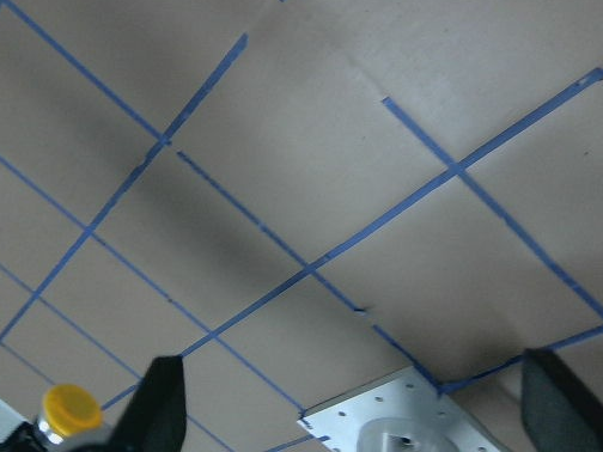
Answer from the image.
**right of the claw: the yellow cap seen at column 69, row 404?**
no

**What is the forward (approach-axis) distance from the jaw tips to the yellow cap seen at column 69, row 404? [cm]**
About 27.9 cm.

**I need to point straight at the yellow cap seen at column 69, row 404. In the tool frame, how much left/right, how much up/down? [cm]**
20.9 cm to the left; 17.2 cm down.

